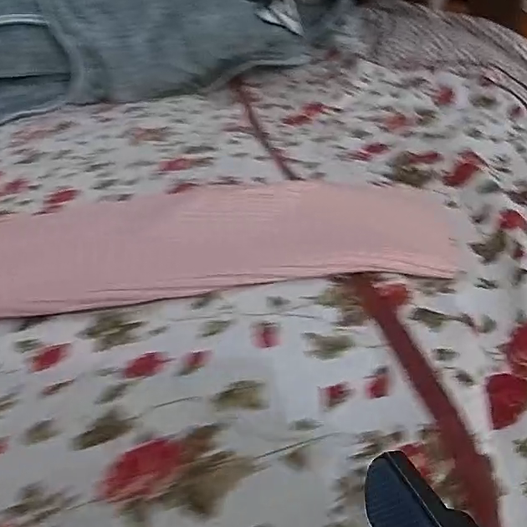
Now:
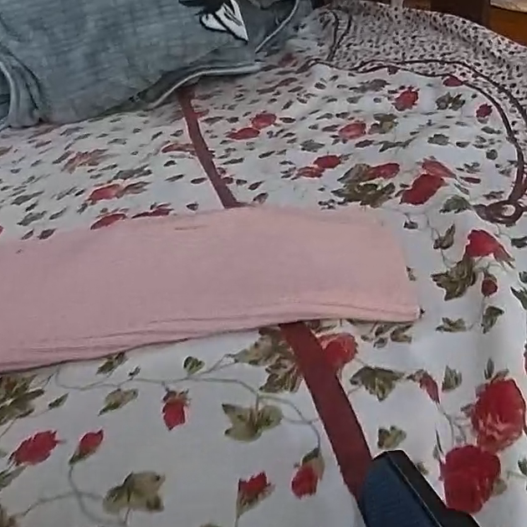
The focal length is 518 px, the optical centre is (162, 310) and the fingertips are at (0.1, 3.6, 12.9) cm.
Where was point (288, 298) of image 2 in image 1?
[351, 254]
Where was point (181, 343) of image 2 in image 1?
[264, 285]
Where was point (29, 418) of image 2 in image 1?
[131, 344]
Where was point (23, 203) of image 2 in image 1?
[95, 171]
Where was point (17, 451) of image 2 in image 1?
[124, 369]
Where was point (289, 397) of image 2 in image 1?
[358, 329]
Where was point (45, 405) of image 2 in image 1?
[146, 333]
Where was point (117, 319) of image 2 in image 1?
[204, 267]
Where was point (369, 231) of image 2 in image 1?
[416, 206]
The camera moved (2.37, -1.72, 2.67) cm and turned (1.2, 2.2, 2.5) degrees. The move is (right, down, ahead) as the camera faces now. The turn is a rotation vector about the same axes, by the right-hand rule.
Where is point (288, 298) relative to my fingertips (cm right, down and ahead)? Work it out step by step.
Same point in image 1: (351, 254)
Lens distortion: too large to triangulate
Depth by eye ≈ 17.1 cm
Right of the camera = (x − centre x) × depth ÷ focal length = (288 − 162) × 17.1 ÷ 518 = 4.2 cm
Down from the camera = (y − centre y) × depth ÷ focal length = (298 − 310) × 17.1 ÷ 518 = -0.4 cm
From the fingertips = (right, down, depth) − fingertips = (4.2, -0.4, 17.1) − (0.1, 3.6, 12.9) = (4.1, -4.0, 4.2) cm
Would the fingertips close on that exact spot? no
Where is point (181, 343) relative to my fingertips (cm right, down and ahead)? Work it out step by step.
Same point in image 1: (264, 285)
Lens distortion: small
Without the rotation = (264, 285) rotated by (-1.2, -2.2, -2.5) degrees = (242, 292)
Disparity in x = 242 − 181 = 61 px
Pixels from centre = 242 − 162 = 80 px
Depth = (focal length × move right − pixels from centre × move ahead) ÷ disparity = (518 × 2.37 − 80 × 2.67) ÷ 61 = (1227.66 − 213.6) ÷ 61 = 1014.06 ÷ 61 = 16.6 cm
Right of the camera = (x − centre x) × depth ÷ focal length = (181 − 162) × 16.6 ÷ 518 = 0.6 cm
Down from the camera = (y − centre y) × depth ÷ focal length = (343 − 310) × 16.6 ÷ 518 = 1.1 cm
From the fingertips = (right, down, depth) − fingertips = (0.6, 1.1, 16.6) − (0.1, 3.6, 12.9) = (0.5, -2.5, 3.7) cm
Would the fingertips close on that exact spot? no
